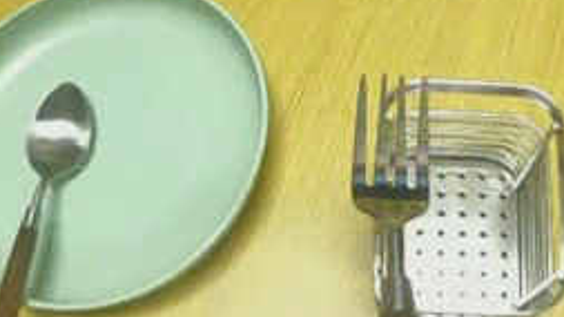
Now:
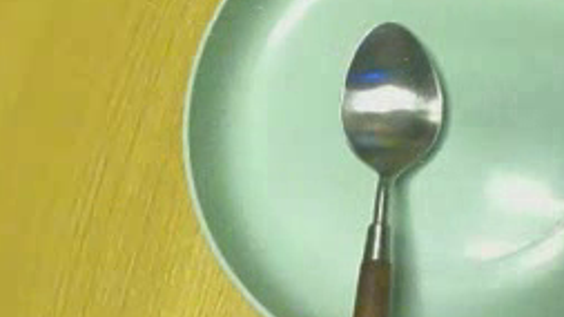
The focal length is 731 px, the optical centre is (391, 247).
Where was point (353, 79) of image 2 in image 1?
[39, 116]
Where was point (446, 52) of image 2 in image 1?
[100, 102]
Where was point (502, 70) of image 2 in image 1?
[134, 115]
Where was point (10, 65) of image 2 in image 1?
out of view
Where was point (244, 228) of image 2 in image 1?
out of view
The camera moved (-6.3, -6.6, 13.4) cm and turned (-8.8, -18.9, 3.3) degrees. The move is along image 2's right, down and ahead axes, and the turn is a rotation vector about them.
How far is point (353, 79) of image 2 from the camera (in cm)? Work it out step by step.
Same point in image 1: (39, 116)
Lens distortion: too large to triangulate
Depth by eye ≈ 27.7 cm
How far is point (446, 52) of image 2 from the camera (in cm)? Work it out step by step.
Same point in image 1: (100, 102)
Lens distortion: too large to triangulate
Depth by eye ≈ 27.5 cm
